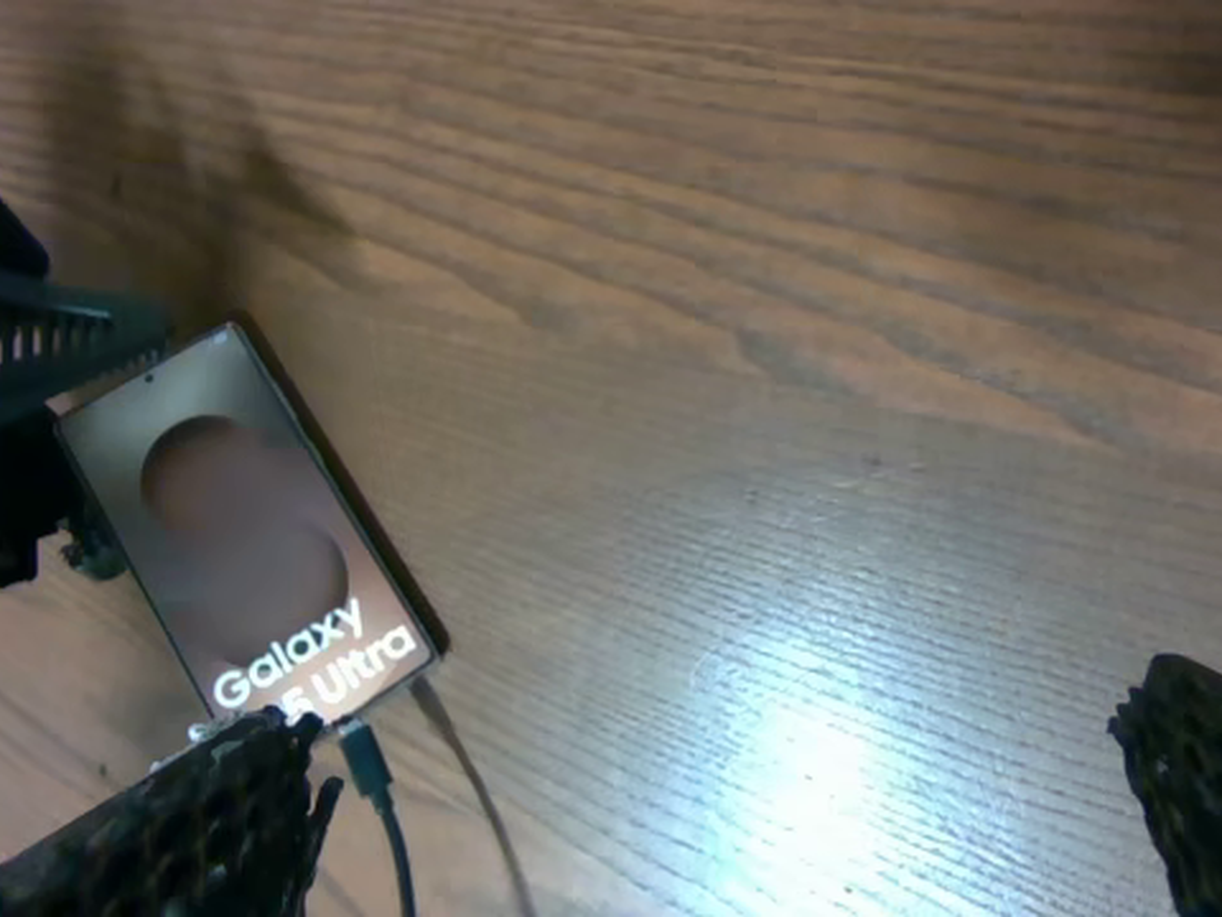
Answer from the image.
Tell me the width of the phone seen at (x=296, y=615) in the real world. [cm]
approx. 8.8 centimeters
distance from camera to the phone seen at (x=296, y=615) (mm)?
approx. 311 millimeters
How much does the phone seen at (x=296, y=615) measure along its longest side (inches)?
approx. 6.3 inches
